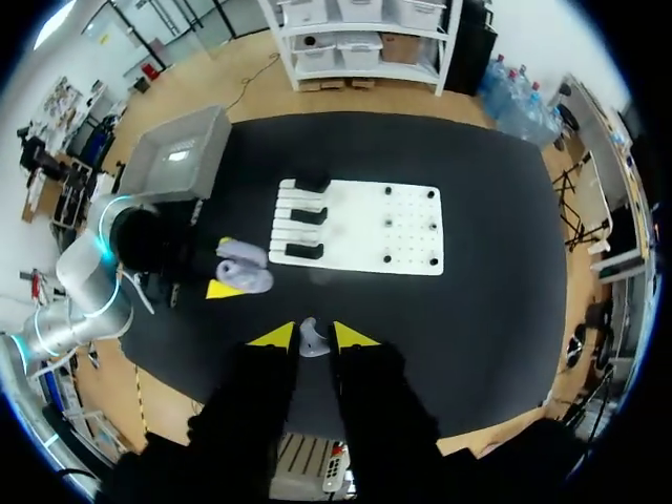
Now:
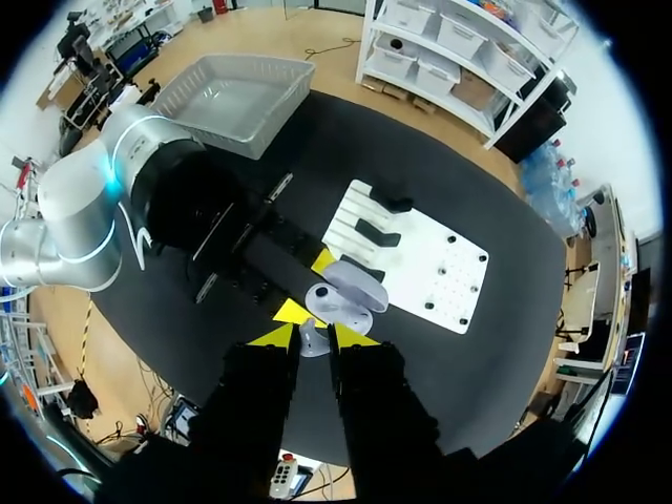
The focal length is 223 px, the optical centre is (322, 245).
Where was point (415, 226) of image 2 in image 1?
[346, 194]
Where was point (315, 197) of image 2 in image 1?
[257, 208]
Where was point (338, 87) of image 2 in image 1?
[281, 103]
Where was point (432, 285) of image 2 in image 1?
[383, 239]
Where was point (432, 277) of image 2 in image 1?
[380, 232]
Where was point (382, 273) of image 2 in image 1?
[321, 246]
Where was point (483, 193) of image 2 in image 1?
[412, 136]
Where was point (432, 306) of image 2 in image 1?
[389, 258]
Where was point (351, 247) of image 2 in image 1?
[296, 235]
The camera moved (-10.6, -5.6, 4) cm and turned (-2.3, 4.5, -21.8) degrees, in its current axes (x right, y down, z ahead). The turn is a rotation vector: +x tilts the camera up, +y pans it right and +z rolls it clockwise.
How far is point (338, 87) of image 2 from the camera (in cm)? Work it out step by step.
In image 1: (281, 103)
Lens distortion: too large to triangulate
Depth by eye ≈ 136.4 cm
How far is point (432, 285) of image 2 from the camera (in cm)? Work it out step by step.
In image 1: (383, 239)
Lens distortion: too large to triangulate
Depth by eye ≈ 32.4 cm
